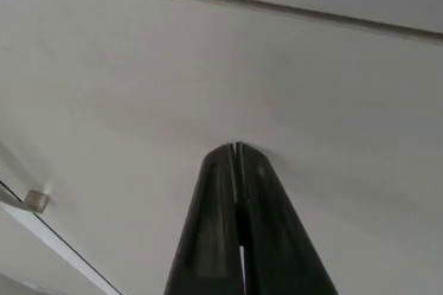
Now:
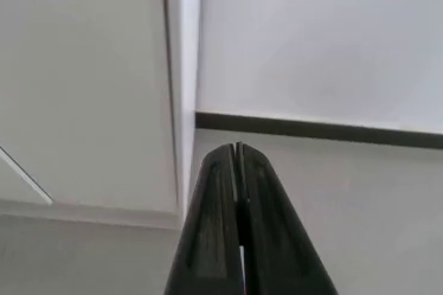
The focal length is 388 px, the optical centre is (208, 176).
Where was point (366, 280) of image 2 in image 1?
out of view
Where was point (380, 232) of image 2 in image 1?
out of view
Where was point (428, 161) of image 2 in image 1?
out of view
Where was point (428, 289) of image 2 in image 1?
out of view
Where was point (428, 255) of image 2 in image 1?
out of view
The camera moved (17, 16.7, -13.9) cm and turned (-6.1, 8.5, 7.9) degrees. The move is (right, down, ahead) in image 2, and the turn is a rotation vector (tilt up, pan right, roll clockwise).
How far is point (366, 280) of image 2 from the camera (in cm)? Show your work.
Same point in image 1: out of view, so can't triangulate
Depth ≈ 97.6 cm
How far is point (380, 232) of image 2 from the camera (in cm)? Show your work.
Same point in image 1: out of view, so can't triangulate
Depth ≈ 102.4 cm
